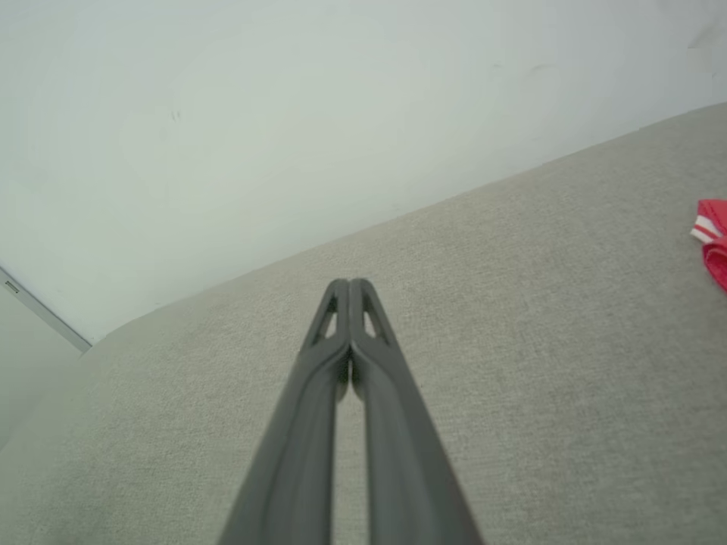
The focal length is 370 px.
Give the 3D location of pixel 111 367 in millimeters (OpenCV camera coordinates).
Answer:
(-377, 142, 532)

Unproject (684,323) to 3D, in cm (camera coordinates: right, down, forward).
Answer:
(18.5, 2.9, 21.5)

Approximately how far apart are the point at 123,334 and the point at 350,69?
59.8 cm

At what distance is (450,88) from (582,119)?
19.8 centimetres

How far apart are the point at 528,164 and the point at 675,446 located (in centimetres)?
50.3

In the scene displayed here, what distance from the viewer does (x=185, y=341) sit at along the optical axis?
18.88 inches

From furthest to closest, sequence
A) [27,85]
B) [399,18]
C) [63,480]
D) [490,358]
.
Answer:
[27,85] > [399,18] > [63,480] > [490,358]

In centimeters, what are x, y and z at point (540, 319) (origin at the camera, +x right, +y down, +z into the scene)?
(12.1, 3.2, 25.9)

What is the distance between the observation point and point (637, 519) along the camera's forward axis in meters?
0.164

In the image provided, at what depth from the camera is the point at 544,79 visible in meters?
0.523

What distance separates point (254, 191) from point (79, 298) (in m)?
0.648

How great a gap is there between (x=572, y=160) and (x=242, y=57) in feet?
1.599

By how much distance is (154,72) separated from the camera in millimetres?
582

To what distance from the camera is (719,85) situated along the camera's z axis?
498mm

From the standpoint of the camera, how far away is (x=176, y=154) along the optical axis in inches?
26.10

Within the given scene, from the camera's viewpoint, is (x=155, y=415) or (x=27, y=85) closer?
(x=155, y=415)

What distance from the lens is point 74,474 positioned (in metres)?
0.356

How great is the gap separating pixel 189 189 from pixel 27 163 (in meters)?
0.366

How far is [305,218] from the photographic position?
0.705 meters

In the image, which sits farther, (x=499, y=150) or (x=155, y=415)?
(x=499, y=150)

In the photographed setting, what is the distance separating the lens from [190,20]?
0.533 m

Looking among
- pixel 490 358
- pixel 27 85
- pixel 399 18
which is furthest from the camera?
pixel 27 85

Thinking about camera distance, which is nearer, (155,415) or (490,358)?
(490,358)
